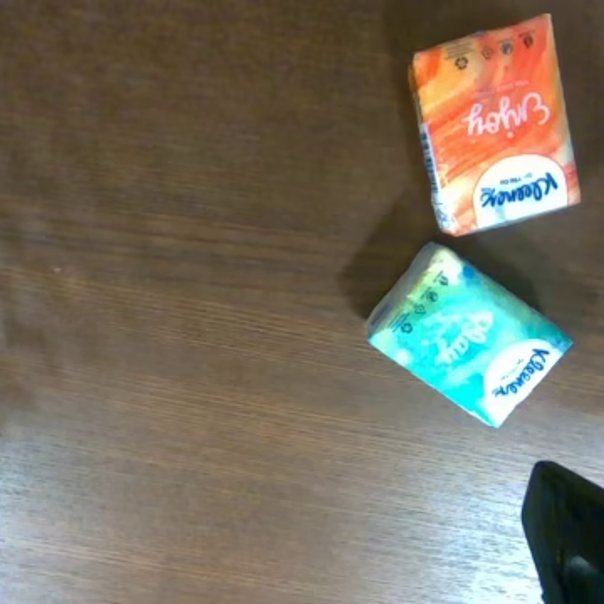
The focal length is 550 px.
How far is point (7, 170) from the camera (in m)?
0.262
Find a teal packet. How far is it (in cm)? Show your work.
Pixel: (452, 326)
Endpoints: (394, 286), (534, 385)
Apparent size = √((534 − 394)² + (385 − 286)²) = 171 px
True size ≈ 7.5 cm
Depth = focal length × true size / apparent size = 550 × 7.5 / 171 = 24.1 cm
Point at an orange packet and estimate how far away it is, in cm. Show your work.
Pixel: (485, 83)
Endpoints: (477, 34), (512, 220)
Apparent size = √((512 − 477)² + (220 − 34)²) = 189 px
True size ≈ 7.4 cm
Depth = focal length × true size / apparent size = 550 × 7.4 / 189 = 21.5 cm
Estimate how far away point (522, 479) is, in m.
0.282
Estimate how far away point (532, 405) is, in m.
0.272
